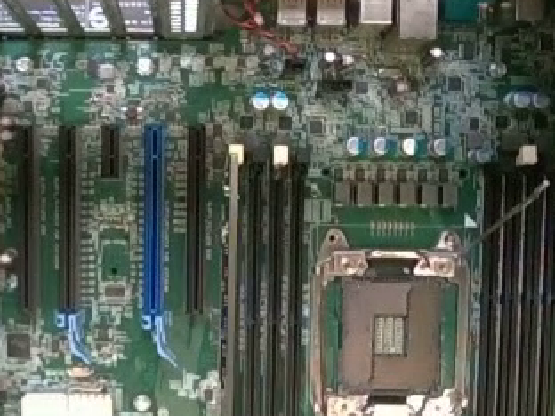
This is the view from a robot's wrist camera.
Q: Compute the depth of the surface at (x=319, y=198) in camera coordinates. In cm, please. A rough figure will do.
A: Approximately 35 cm.
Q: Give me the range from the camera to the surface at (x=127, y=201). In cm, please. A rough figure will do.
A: Approximately 34 cm.
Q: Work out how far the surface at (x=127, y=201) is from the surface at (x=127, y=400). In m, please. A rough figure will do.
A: Approximately 0.10 m.
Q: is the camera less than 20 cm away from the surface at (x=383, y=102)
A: No.
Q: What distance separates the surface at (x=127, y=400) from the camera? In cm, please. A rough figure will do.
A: Approximately 33 cm.
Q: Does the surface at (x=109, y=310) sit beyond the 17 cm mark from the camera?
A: Yes.
